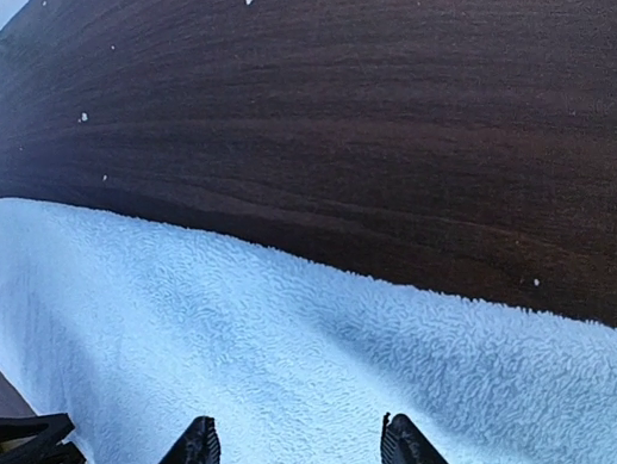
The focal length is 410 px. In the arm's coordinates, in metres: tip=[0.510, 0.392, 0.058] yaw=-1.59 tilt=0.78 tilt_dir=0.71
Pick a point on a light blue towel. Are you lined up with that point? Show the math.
Light blue towel: at (130, 326)
Where the gripper would land, going straight down: (353, 404)
Offset right in the picture: about -0.104 m
Offset up in the picture: about 0.018 m
Picture right, in the arm's axes = (cos(yaw), sin(yaw)) = (cos(-1.59), sin(-1.59)) = (-0.019, -1.000)
Picture up, in the arm's axes = (-sin(yaw), cos(yaw)) = (1.000, -0.019)
Move = offset right * picture right + offset up * picture up = -0.104 * (-0.019, -1.000) + 0.018 * (1.000, -0.019) = (0.020, 0.104) m
New position = tip + move = (0.510, 0.392) + (0.020, 0.104) = (0.530, 0.496) m
Length of the move = sqrt(0.020^2 + 0.104^2) = 0.106 m
Lined up (within 0.02 m)? 0.106 >= 0.02, so no
